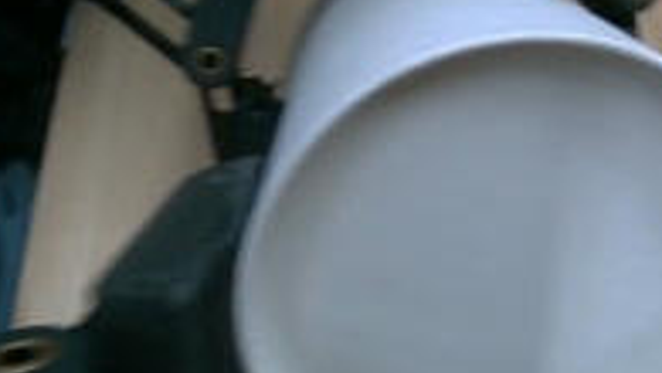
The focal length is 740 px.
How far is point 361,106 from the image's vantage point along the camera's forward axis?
6.6 centimetres

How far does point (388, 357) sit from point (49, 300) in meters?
0.202

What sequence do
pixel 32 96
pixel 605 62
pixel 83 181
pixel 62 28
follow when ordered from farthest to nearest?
1. pixel 62 28
2. pixel 32 96
3. pixel 83 181
4. pixel 605 62

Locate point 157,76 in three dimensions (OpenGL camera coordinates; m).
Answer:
(-0.069, 0.045, -0.309)

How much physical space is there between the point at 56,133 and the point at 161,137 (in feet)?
0.149

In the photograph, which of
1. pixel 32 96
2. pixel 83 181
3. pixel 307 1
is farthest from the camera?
pixel 32 96

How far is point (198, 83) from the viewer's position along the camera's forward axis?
0.437ft

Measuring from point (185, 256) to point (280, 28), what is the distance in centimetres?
24.6

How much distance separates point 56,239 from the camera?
267 millimetres

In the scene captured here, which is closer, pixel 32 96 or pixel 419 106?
pixel 419 106

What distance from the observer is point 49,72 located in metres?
0.360

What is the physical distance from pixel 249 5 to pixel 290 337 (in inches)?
2.96

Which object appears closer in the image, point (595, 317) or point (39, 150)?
point (595, 317)

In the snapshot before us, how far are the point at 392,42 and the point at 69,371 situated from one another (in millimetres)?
41

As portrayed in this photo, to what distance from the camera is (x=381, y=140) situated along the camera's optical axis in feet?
0.221

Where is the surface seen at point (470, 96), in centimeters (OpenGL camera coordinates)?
(1.3, 0.8, -6.5)

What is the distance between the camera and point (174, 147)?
0.282 m

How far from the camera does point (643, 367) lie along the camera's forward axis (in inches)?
2.81

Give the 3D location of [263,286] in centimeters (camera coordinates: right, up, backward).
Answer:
(-0.6, -0.9, -7.2)

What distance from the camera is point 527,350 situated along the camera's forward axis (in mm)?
72

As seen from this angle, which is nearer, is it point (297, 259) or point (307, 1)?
point (297, 259)

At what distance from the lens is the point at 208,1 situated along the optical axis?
0.426ft
